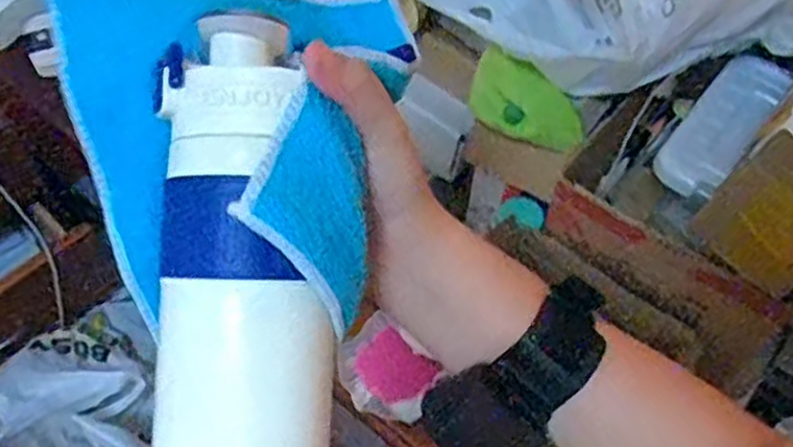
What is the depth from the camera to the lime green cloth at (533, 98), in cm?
65.3
